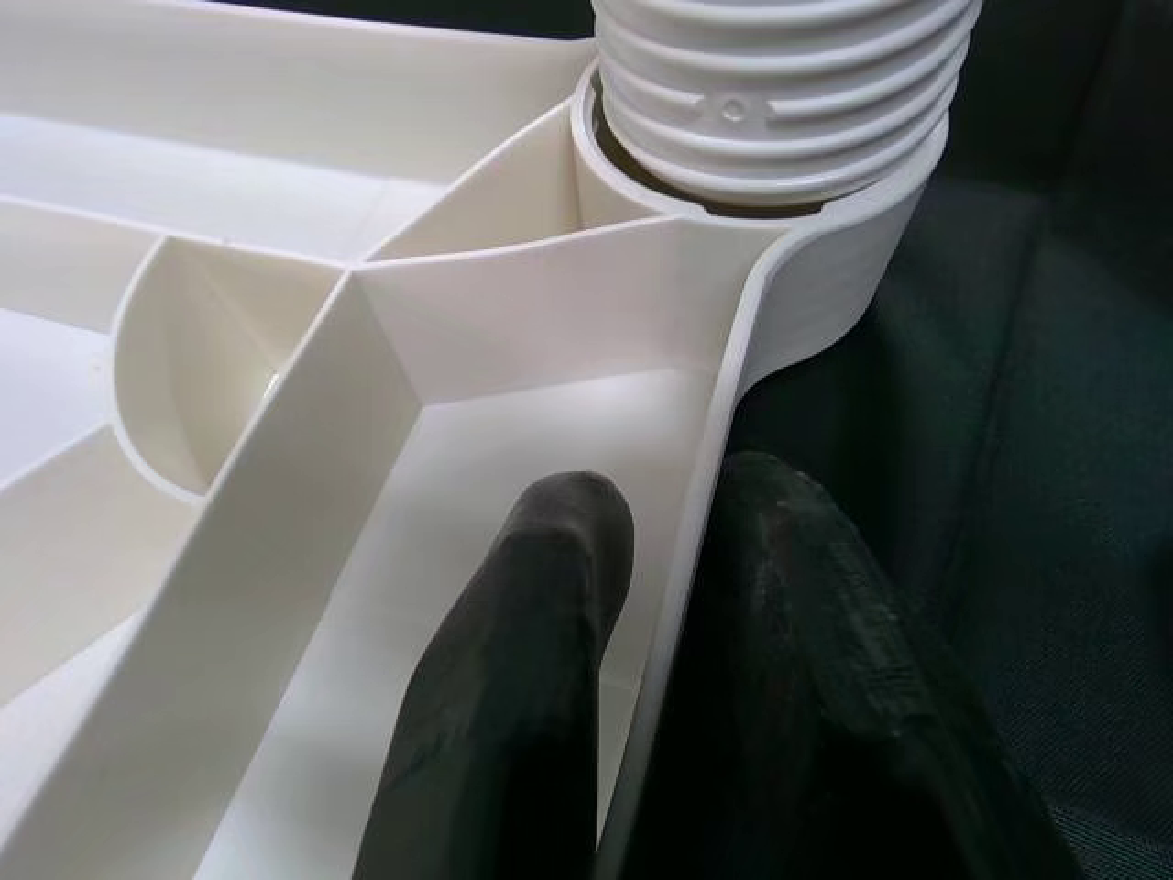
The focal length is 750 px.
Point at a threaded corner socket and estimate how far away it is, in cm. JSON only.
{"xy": [770, 110], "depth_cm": 9.2}
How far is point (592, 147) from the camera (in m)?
0.12
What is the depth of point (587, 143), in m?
0.12
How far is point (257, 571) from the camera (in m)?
0.11
